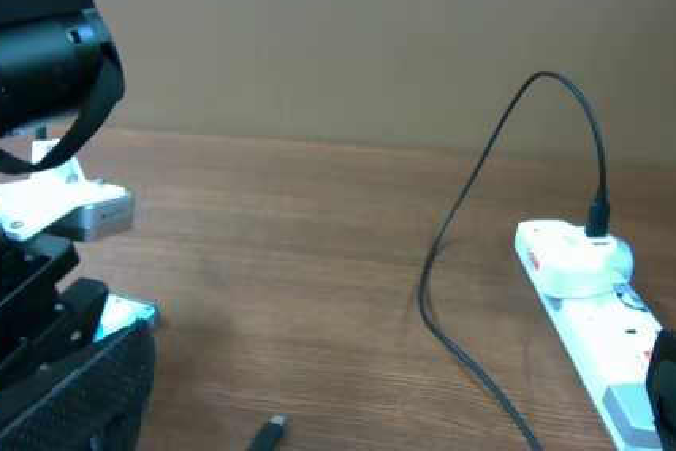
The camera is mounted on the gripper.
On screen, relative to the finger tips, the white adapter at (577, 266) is higher.
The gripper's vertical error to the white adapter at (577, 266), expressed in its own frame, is 14.0 centimeters down.
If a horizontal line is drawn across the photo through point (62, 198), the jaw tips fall below it.
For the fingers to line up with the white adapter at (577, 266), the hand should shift 11.9 centimeters right.
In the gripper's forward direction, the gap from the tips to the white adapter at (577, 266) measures 22.2 centimeters.
